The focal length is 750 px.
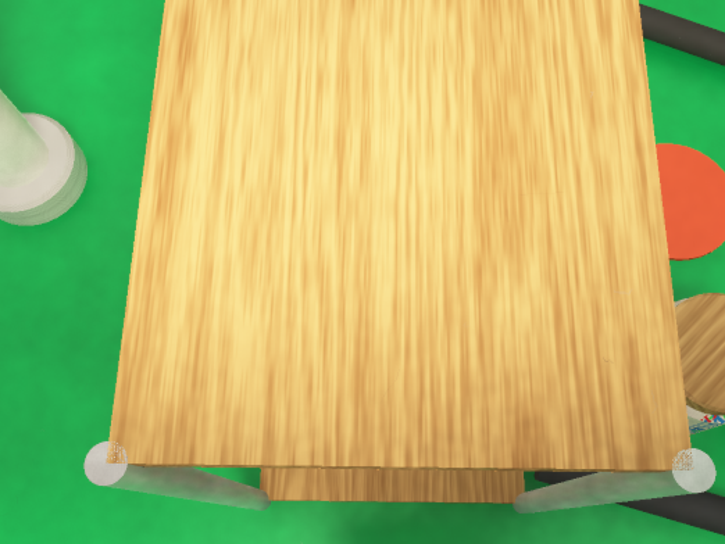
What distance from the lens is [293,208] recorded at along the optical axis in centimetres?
26.2

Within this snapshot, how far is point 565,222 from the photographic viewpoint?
257 mm

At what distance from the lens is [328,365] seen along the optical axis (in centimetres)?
24.4

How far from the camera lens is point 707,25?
64.5 cm

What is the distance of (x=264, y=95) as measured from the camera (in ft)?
0.910

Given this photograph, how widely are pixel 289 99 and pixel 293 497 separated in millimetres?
325

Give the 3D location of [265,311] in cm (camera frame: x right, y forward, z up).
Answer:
(-3.2, 25.0, -1.3)

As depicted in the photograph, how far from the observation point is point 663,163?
599mm

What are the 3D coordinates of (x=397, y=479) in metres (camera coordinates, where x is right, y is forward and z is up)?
(0.025, 0.519, -0.144)

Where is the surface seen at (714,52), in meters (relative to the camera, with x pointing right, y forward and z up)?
(0.291, 0.614, 0.182)

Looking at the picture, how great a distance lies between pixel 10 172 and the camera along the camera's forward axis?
55.4 cm

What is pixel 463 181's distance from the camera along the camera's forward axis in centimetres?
26.4

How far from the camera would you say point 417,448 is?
23.4 cm
